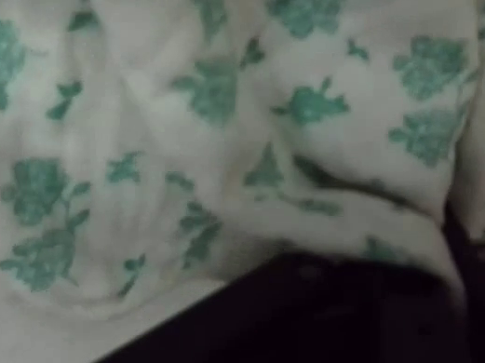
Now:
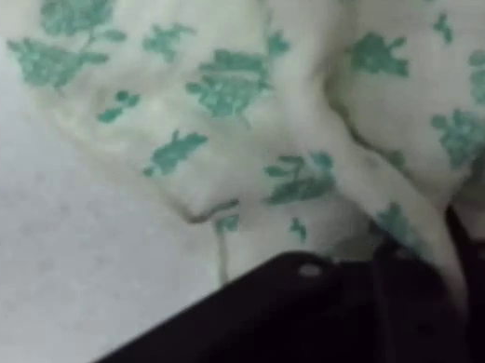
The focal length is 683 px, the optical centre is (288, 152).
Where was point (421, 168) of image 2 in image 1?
moved
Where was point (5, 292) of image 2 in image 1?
out of view
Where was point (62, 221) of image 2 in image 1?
out of view
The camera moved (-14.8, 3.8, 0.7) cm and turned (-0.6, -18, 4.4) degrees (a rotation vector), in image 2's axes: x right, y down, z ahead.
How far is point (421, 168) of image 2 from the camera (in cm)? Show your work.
In image 1: it moved, so can't triangulate
Estimated depth: about 15.0 cm
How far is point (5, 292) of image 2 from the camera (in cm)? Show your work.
In image 1: out of view, so can't triangulate
Estimated depth: about 18.5 cm
